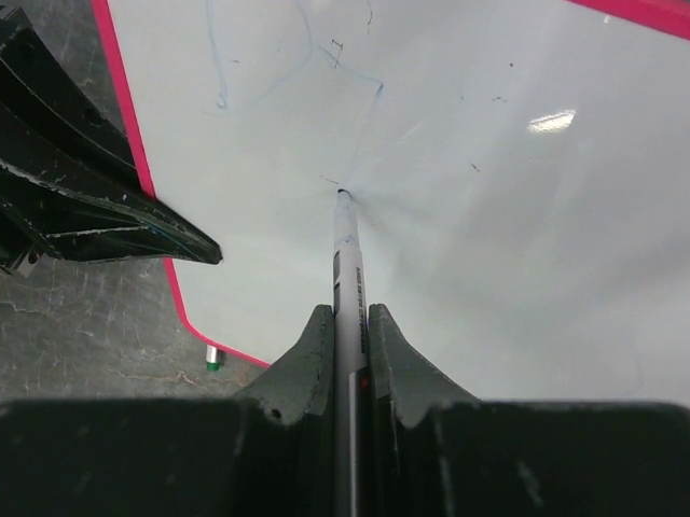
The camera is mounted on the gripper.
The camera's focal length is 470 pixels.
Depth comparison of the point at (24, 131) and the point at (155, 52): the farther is the point at (24, 131).
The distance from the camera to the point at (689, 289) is 6.2 in.
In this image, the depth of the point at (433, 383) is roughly 3.3 in.
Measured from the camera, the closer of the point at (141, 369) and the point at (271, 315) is the point at (271, 315).
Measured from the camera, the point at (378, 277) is 8.1 in away.
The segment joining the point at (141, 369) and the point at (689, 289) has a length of 13.9 in.
